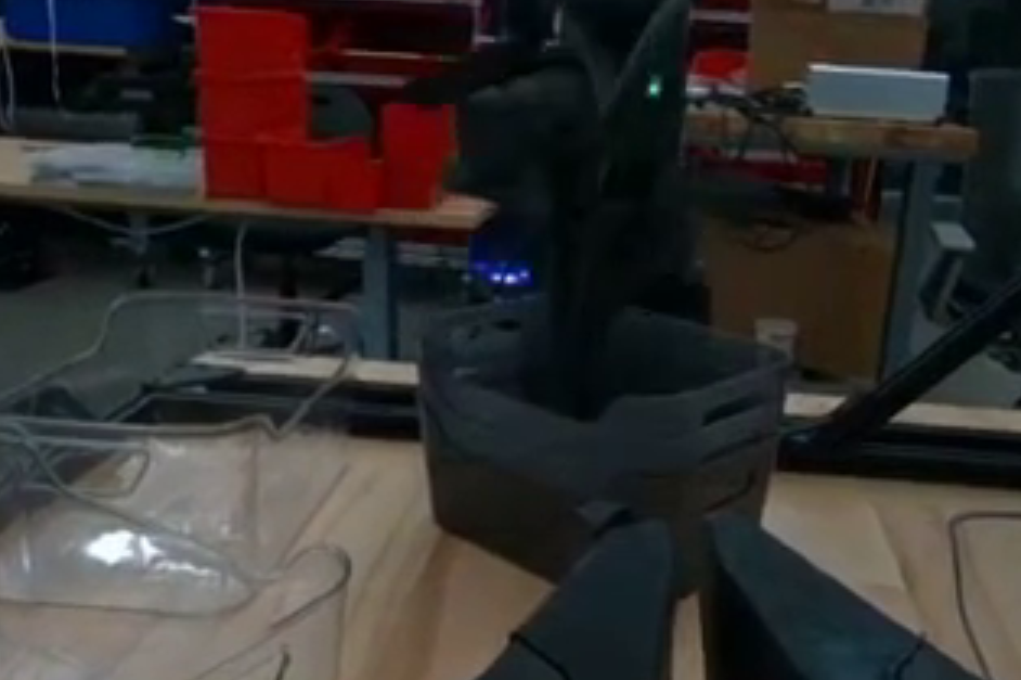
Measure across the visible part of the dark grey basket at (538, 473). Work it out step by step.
Actual span ≈ 20.3 cm
Edges: (423, 426), (771, 468)
Apparent span = √((771 − 423)² + (468 − 426)²) = 351 px
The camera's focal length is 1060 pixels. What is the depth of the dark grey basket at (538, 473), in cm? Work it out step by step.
Distance = focal length × actual span ÷ apparent span = 1060 × 20.3 ÷ 351 = 61.3 cm
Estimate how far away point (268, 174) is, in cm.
213.2
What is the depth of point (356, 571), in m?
0.596
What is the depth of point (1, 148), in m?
2.627
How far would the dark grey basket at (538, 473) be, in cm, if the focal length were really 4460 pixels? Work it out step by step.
Distance = focal length × actual span ÷ apparent span = 4460 × 20.3 ÷ 351 = 257.9 cm
